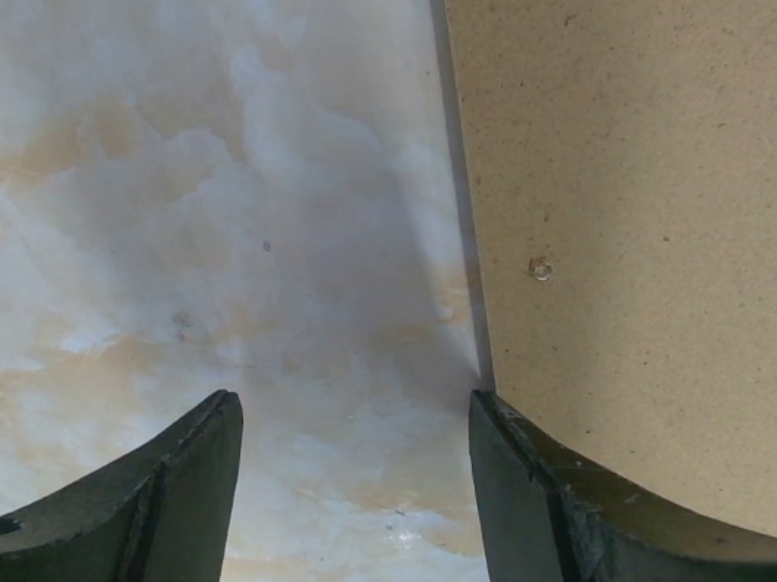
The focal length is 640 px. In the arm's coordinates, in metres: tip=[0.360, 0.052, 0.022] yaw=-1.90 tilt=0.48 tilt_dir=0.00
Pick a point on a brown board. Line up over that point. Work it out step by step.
Brown board: at (714, 115)
Spot straight below the gripper: (357, 395)
Error right in the picture ≈ 0.065 m
Error up in the picture ≈ 0.066 m
Picture right, in the arm's axes = (cos(yaw), sin(yaw)) = (cos(-1.90), sin(-1.90)) = (-0.323, -0.946)
Picture up, in the arm's axes = (-sin(yaw), cos(yaw)) = (0.946, -0.323)
Move = error right * picture right + error up * picture up = 0.065 * (-0.323, -0.946) + 0.066 * (0.946, -0.323) = (0.041, -0.083) m
New position = tip + move = (0.360, 0.052) + (0.041, -0.083) = (0.401, -0.031) m
Length of the move = sqrt(0.041^2 + (-0.083)^2) = 0.093 m
Lined up before the move (within 0.02 m)? 0.093 >= 0.02, so no
